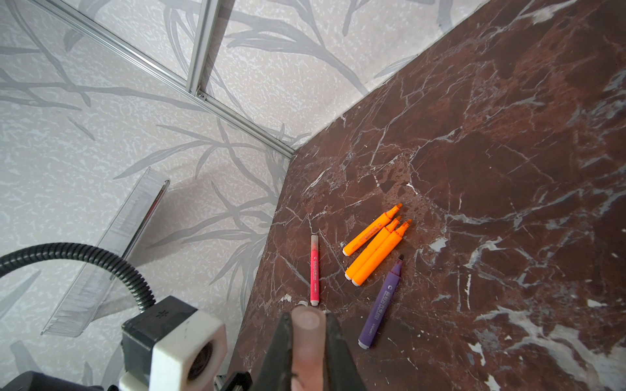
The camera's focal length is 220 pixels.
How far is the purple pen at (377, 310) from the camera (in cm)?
27.1
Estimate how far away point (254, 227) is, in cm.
77.4
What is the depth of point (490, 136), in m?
0.265
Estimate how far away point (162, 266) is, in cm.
61.5
